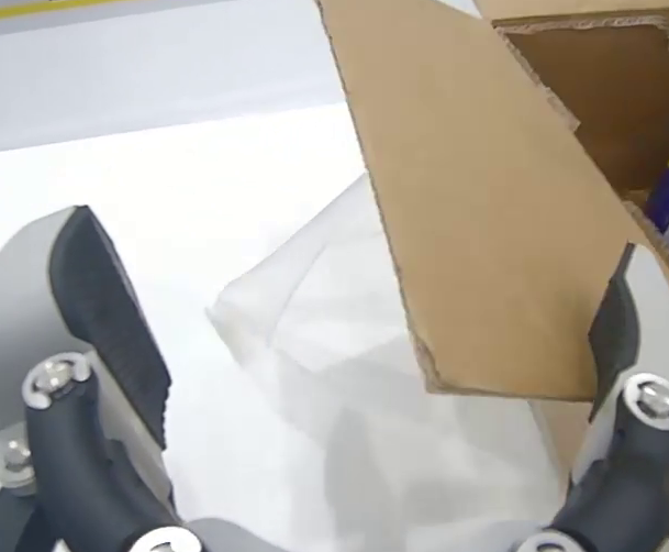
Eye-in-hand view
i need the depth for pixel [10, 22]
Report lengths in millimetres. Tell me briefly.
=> 1873 mm or so.
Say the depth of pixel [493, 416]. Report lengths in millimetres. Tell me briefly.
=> Roughly 313 mm from the viewpoint.
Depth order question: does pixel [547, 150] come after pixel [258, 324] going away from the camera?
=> no
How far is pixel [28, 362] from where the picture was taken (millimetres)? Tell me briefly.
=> Its depth is about 82 mm.
